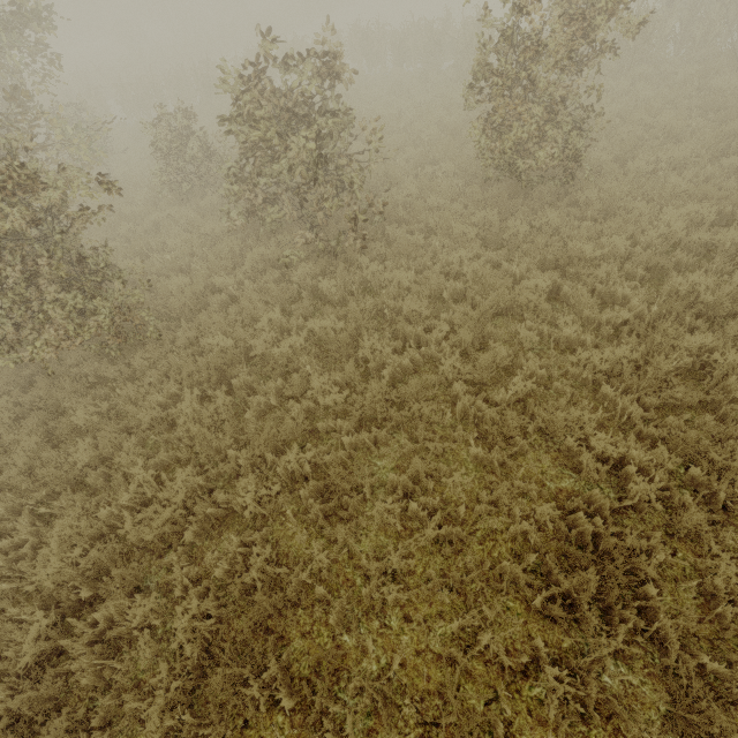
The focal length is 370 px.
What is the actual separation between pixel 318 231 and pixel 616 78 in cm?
1276

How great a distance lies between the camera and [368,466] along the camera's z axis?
5156 mm

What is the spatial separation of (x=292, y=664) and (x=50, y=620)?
275 cm

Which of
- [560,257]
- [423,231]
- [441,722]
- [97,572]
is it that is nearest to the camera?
[441,722]

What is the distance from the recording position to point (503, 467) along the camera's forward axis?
486 centimetres

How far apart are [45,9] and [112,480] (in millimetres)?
11773

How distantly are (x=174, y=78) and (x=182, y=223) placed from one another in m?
15.4

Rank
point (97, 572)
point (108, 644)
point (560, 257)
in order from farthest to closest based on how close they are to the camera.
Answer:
1. point (560, 257)
2. point (97, 572)
3. point (108, 644)

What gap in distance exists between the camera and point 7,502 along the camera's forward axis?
17.5 feet

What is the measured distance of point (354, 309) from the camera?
21.4ft

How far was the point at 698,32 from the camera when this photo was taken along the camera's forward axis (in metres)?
12.6

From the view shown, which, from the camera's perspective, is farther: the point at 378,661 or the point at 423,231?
the point at 423,231

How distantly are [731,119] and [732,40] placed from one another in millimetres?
4621

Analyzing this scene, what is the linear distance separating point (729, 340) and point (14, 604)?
10.2 metres

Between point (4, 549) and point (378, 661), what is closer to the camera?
point (378, 661)

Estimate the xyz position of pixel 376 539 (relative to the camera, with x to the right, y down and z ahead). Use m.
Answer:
(0.09, 2.09, 4.52)

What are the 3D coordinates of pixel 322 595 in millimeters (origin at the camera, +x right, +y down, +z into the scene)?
(-516, 2504, 4078)

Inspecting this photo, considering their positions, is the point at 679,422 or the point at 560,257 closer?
the point at 679,422

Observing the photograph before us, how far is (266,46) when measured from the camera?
6.23m

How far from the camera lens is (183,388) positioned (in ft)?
20.9

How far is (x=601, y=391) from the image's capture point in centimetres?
514

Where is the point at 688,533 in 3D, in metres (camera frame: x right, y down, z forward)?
(3.49, 1.79, 4.02)

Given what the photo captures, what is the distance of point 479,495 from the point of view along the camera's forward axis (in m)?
4.62
